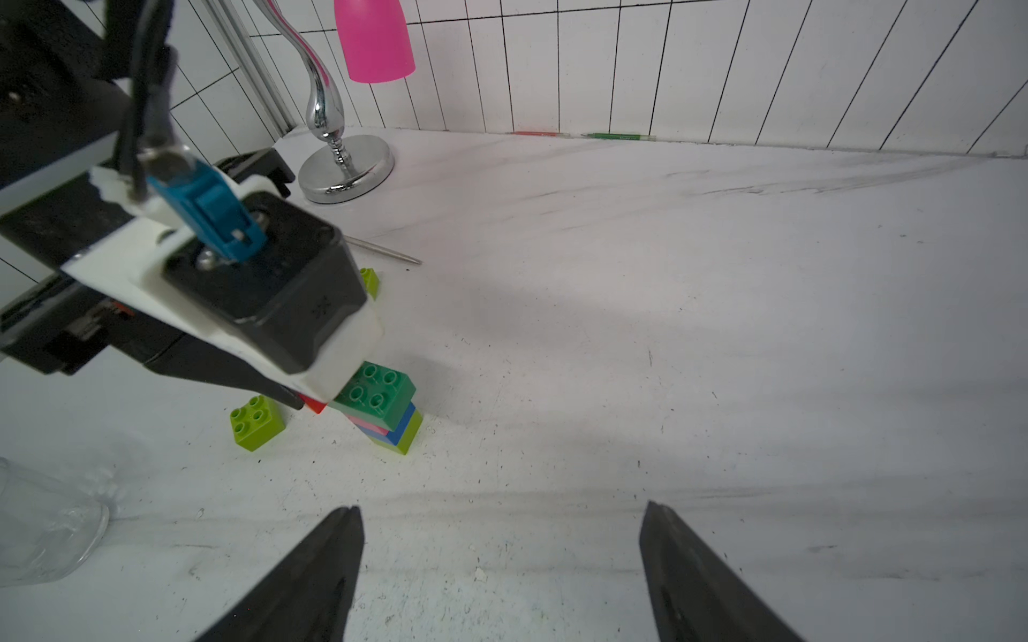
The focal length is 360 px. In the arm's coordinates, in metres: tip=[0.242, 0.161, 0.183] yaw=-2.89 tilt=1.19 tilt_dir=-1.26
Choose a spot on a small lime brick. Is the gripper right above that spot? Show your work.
Small lime brick: pixel (255, 420)
Spot straight below the gripper: (543, 601)
Gap right in the image ≈ -0.230 m
Gap up in the image ≈ 0.114 m
Image right, in the arm's axes = (cos(yaw), sin(yaw)) = (cos(-2.89), sin(-2.89)) = (-0.969, -0.249)
Image up, in the arm's axes = (-sin(yaw), cos(yaw)) = (0.249, -0.969)
Move = gap right · image right + gap up · image up = -0.230 · (-0.969, -0.249) + 0.114 · (0.249, -0.969) = (0.251, -0.053) m
Goal = tip + move = (0.242, 0.161) + (0.251, -0.053) = (0.493, 0.108) m
Distance to move = √(0.251² + (-0.053)²) = 0.257 m
Lined up (within 0.02 m)? 0.257 ≥ 0.02, so no
